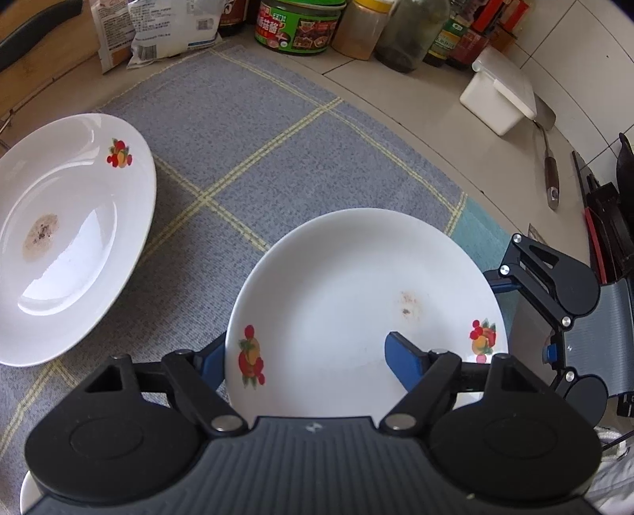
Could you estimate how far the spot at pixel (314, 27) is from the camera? I'd estimate 24.8 centimetres.
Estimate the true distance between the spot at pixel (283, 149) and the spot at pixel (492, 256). Best guess: 21.0 centimetres.
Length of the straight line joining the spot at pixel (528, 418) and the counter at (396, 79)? approx 39.1 centimetres
